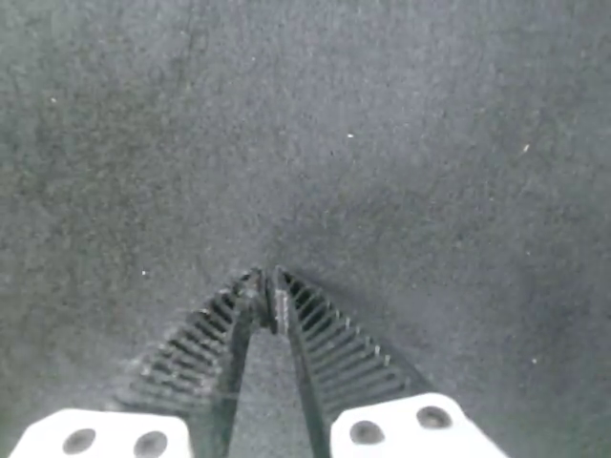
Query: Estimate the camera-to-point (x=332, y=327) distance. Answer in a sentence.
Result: The depth is 9.9 cm.
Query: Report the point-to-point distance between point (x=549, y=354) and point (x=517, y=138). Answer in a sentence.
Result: It's about 6.7 cm.
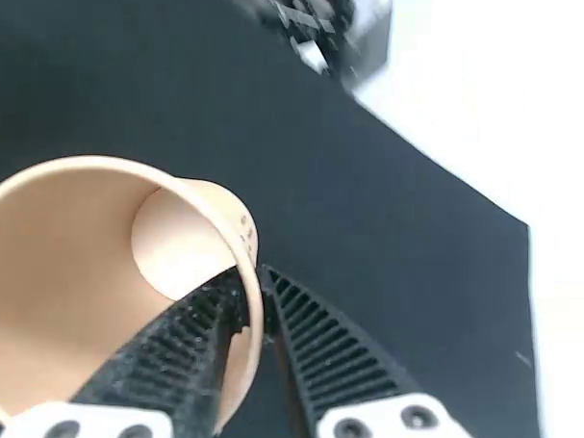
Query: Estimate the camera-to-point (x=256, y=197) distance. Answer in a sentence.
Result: The depth is 36.7 cm.
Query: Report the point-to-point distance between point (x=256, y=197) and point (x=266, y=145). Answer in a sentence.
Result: It's about 5.5 cm.
